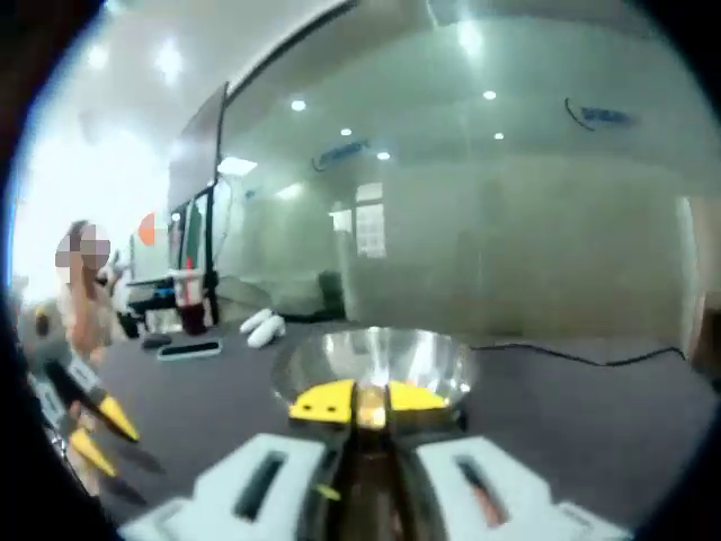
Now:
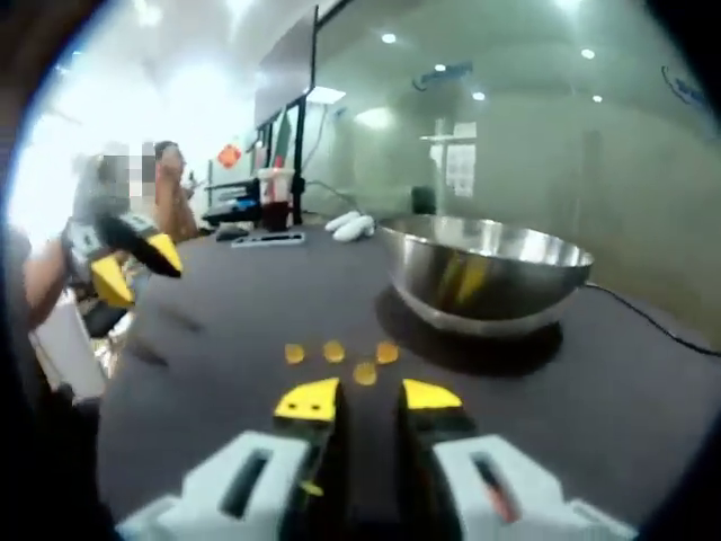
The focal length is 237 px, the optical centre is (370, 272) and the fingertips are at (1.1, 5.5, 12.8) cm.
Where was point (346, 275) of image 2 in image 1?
[263, 382]
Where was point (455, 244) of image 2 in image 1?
[347, 366]
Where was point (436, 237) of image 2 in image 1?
[328, 359]
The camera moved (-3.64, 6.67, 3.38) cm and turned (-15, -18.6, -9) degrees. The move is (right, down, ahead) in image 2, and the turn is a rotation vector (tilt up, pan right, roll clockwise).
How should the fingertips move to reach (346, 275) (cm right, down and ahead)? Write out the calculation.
Same point in image 1: (263, 382)
Lens distortion: too large to triangulate
Depth by eye ≈ 32.8 cm
Right of the camera = (x − centre x) × depth / focal length = (346 − 370) × 32.8 / 237 = -3.3 cm
Down from the camera = (y − centre y) × depth / focal length = (275 − 272) × 32.8 / 237 = 0.4 cm
Offset = (right, down, depth) − fingertips = (-3.3, 0.4, 32.8) − (1.1, 5.5, 12.8) = (-4.4, -5.1, 20.0) cm
Between the fingers? no
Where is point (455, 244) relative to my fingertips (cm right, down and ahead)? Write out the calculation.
Same point in image 1: (347, 366)
Lens distortion: too large to triangulate
Depth by eye ≈ 26.3 cm
Right of the camera ≈ 9.9 cm
Down from the camera ≈ -3.4 cm
Offset = (right, down, depth) − fingertips = (9.9, -3.4, 26.3) − (1.1, 5.5, 12.8) = (8.8, -8.9, 13.5) cm
Between the fingers? no
